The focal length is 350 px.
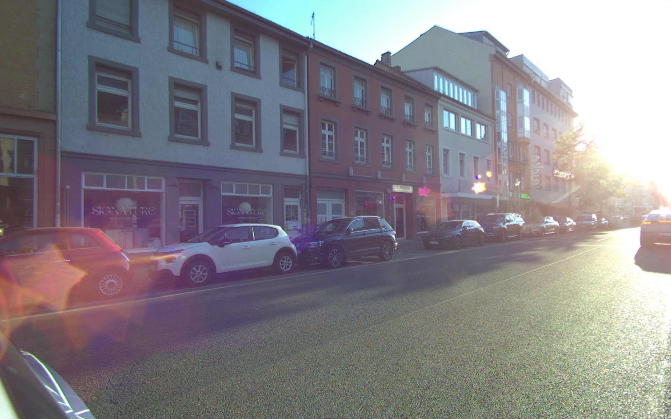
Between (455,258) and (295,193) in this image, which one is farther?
(295,193)

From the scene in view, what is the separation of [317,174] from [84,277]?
36.3 ft

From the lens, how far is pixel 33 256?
648cm

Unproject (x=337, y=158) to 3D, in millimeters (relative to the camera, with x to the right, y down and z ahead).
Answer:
(372, -2487, 17792)

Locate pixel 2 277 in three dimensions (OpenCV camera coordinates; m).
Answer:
(-5.75, 1.17, 6.11)

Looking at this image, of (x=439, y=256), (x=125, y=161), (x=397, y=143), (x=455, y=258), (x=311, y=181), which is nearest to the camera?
(x=125, y=161)

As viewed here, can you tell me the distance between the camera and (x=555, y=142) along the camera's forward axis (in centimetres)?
3680

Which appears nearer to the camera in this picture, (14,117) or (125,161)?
(14,117)

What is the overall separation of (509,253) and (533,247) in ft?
11.2

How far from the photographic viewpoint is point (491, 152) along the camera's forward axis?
30.7m

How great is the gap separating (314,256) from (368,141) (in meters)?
10.4

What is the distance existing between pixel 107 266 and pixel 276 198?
27.7 feet

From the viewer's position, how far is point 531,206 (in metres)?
36.8

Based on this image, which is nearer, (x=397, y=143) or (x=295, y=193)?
(x=295, y=193)

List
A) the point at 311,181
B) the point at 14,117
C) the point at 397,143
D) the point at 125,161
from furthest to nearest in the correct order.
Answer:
the point at 397,143, the point at 311,181, the point at 125,161, the point at 14,117

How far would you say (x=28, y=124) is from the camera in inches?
378

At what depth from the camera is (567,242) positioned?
19074mm

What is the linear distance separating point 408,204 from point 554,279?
14.4 m

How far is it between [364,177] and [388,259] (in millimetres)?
7015

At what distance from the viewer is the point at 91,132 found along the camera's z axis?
10592 millimetres

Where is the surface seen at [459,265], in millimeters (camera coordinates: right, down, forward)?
(3969, 1727, 10749)

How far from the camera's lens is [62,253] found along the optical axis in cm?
673

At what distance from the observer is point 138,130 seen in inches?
451
